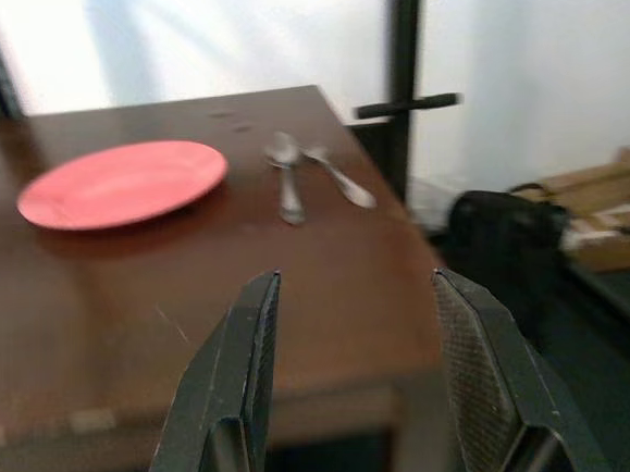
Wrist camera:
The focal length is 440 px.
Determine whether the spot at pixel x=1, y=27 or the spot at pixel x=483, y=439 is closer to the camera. The spot at pixel x=483, y=439
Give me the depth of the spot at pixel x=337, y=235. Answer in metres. 0.364 meters
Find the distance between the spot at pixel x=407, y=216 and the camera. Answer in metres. 0.380 meters
